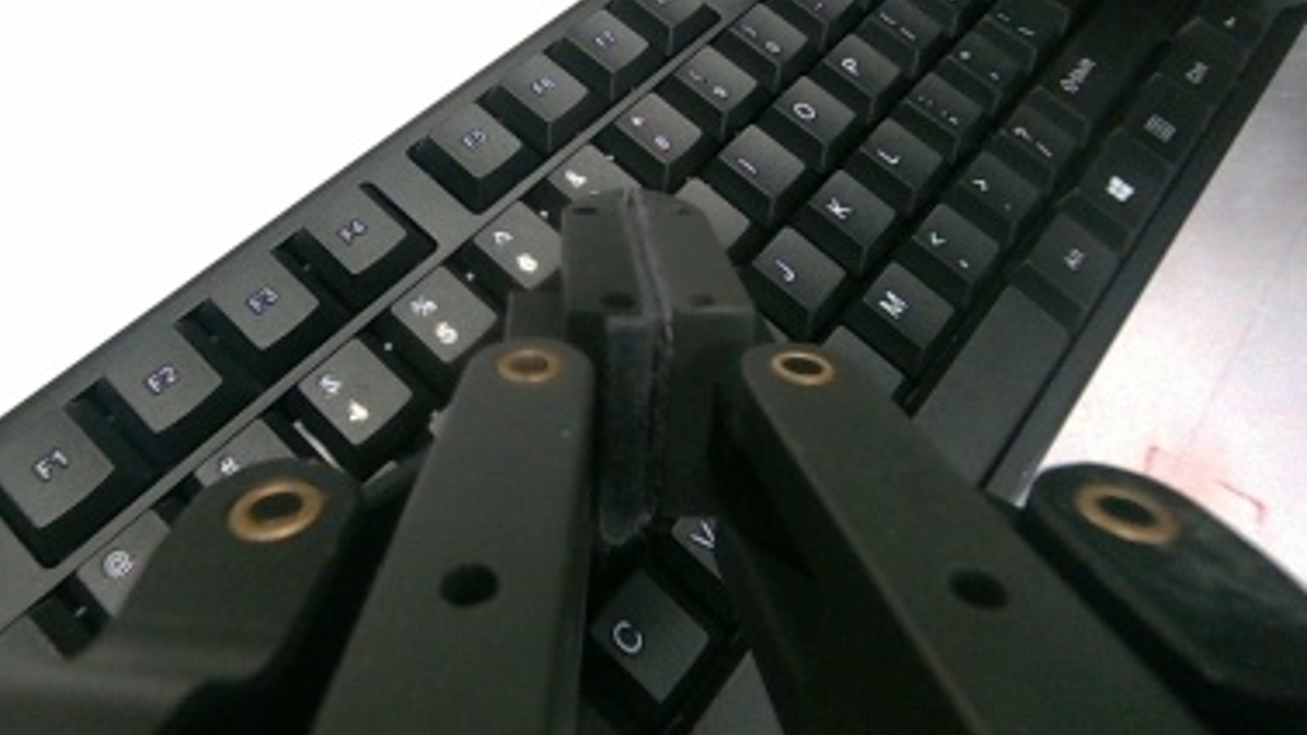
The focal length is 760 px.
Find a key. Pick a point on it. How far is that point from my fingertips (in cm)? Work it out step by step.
Where the fingertips would meet: at (605, 293), depth ≈ 10.8 cm
Key: at (476, 161), depth ≈ 13.7 cm
Ahead = object depth − fingertip depth = 13.7 − 10.8 = 2.9 cm
Right of the fingertips ≈ -2.2 cm
Down from the fingertips ≈ -2.5 cm
Distance = √(ahead² + right² + down²) = √(2.9² + (-2.2)² + (-2.5)²) = 4.4 cm
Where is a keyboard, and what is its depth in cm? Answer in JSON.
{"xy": [937, 126], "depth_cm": 15.6}
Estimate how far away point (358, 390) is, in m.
0.117
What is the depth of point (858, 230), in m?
0.141
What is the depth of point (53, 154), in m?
0.152
